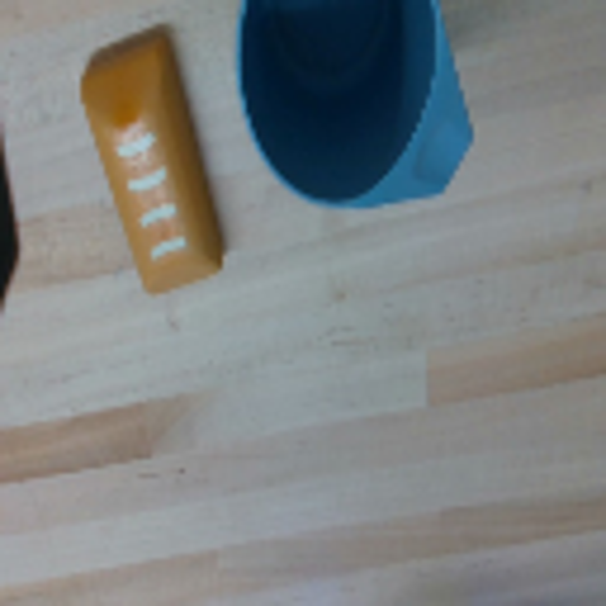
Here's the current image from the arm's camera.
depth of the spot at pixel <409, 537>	44.1 cm
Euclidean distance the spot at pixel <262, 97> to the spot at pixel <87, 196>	14.0 cm
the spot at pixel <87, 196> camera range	34.2 cm
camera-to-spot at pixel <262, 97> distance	25.6 cm
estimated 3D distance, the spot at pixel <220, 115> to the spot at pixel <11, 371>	19.2 cm
